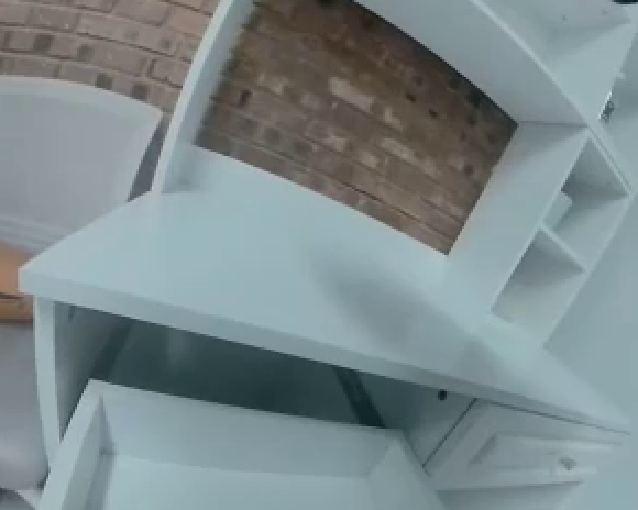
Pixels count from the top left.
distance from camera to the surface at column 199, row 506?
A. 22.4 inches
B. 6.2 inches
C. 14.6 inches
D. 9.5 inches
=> D. 9.5 inches
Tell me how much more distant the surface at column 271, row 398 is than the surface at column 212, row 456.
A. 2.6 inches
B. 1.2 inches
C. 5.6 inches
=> C. 5.6 inches
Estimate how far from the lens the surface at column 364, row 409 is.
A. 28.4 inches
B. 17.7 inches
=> B. 17.7 inches
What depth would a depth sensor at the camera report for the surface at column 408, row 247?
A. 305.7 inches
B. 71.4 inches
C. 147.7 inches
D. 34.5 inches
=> D. 34.5 inches
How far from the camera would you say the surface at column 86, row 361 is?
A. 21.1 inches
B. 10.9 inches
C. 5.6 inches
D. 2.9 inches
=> B. 10.9 inches
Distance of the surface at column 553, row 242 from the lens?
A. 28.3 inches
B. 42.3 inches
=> A. 28.3 inches
